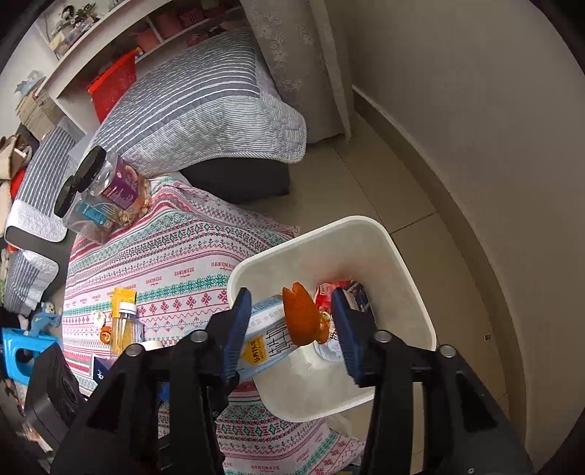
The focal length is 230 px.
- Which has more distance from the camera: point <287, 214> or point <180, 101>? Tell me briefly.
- point <287, 214>
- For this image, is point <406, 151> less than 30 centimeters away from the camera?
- Nope.
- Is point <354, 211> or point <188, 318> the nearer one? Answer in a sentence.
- That would be point <188, 318>.
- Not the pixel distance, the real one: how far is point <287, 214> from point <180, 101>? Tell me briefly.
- Looks like 40.3 centimeters.
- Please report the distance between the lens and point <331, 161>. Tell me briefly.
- Somewhere near 66.2 centimeters.
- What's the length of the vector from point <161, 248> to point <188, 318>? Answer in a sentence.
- I get 14.0 centimeters.
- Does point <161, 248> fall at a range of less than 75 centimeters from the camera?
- Yep.
